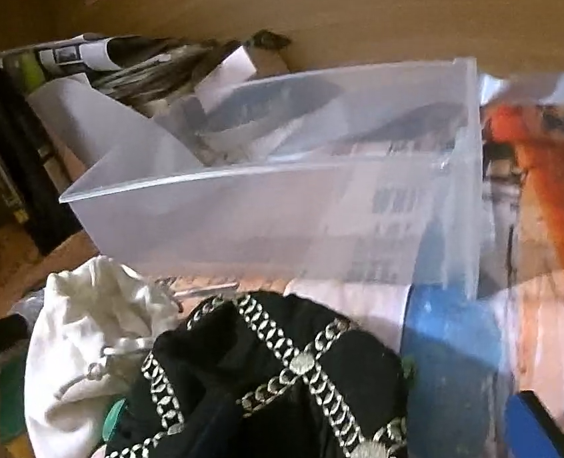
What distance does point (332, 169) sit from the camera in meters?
0.169

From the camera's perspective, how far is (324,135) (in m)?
0.357

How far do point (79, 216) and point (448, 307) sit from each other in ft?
0.777

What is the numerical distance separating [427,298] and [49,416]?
18.1 centimetres

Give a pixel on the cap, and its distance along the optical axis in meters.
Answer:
(282,451), 0.104 meters

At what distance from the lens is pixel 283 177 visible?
0.181 metres

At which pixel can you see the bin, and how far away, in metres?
(275, 205), 0.193 metres

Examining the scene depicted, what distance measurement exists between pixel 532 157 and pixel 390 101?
0.389ft

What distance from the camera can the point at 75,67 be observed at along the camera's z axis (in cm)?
37.3

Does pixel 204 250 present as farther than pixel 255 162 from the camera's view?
No

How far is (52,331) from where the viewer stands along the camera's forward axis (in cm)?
15.8

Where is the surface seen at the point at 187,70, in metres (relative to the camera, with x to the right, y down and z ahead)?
(-0.102, -0.162, 0.393)

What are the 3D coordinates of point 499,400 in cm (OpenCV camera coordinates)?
(7.9, 6.3, 12.7)

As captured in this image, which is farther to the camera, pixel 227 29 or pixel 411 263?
pixel 227 29

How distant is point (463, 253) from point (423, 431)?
0.267 feet

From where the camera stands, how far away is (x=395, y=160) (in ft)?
0.511

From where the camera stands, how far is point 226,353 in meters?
0.143

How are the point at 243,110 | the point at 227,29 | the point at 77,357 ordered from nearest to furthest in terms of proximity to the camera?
the point at 77,357
the point at 243,110
the point at 227,29

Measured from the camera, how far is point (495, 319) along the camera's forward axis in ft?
0.532
